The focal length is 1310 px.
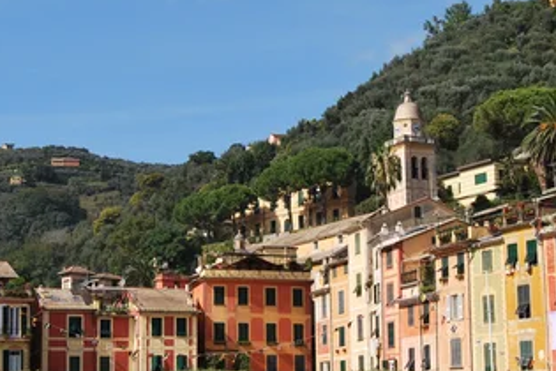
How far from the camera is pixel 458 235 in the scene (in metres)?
75.7

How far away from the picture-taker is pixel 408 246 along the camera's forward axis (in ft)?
257

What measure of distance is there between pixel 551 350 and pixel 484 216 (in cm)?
1617

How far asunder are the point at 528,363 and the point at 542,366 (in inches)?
39.0

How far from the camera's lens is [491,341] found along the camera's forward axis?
69461 millimetres

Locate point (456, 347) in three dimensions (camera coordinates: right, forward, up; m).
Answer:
(9.88, 72.54, -8.95)

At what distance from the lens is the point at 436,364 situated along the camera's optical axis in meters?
74.0

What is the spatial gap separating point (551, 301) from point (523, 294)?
2.42m

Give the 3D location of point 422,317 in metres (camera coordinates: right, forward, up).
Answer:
(8.38, 75.83, -7.61)

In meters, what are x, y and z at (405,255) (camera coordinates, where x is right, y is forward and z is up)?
(7.58, 78.18, -4.16)

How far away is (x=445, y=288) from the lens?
7370 cm

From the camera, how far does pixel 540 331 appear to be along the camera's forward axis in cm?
6575

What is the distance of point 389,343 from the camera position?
79.2 metres

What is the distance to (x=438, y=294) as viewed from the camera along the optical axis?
2924 inches

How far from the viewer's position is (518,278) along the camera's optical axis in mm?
67533

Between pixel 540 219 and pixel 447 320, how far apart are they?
9.92 meters
